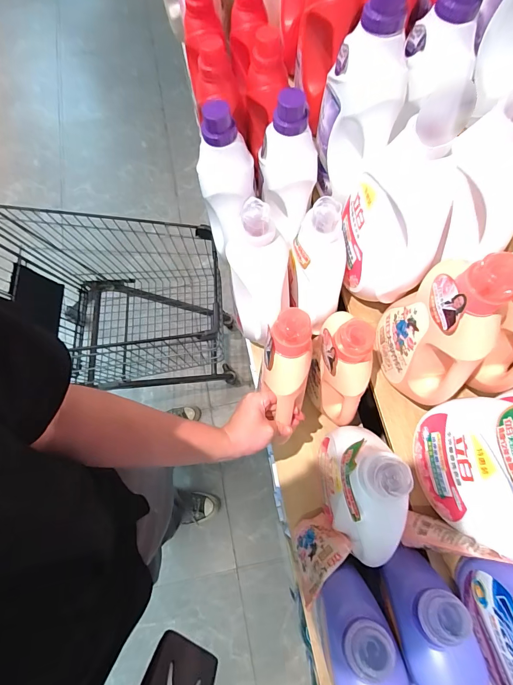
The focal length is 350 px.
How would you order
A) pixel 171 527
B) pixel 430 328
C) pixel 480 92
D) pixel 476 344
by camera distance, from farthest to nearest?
pixel 171 527 → pixel 480 92 → pixel 430 328 → pixel 476 344

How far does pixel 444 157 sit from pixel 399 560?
0.567m

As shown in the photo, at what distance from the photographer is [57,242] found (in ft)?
3.461

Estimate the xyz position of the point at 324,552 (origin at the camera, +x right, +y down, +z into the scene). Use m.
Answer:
(0.110, 0.344, 0.567)

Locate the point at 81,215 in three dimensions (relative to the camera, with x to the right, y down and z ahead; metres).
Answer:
(-0.472, -0.342, 0.934)

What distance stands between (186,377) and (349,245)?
33.94 inches

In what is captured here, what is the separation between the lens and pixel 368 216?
55.2cm

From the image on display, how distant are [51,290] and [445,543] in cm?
117.5

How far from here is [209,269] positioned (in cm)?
117.3

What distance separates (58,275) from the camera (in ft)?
3.939

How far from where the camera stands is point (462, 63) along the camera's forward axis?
1.856 feet

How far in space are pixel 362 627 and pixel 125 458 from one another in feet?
1.158

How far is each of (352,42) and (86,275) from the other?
3.424 ft

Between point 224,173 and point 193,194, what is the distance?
1624 mm

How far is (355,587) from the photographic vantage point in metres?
0.505

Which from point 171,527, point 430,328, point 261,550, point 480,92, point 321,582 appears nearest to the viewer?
point 430,328

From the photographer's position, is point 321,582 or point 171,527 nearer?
point 321,582

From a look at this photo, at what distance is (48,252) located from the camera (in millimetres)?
1103

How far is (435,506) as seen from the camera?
54.6 cm

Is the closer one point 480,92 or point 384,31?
point 384,31

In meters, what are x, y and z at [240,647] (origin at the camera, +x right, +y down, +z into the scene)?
(-0.059, 1.124, 1.279)

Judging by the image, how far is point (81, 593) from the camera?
0.358 meters

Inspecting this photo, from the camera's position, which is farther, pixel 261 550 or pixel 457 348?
pixel 261 550
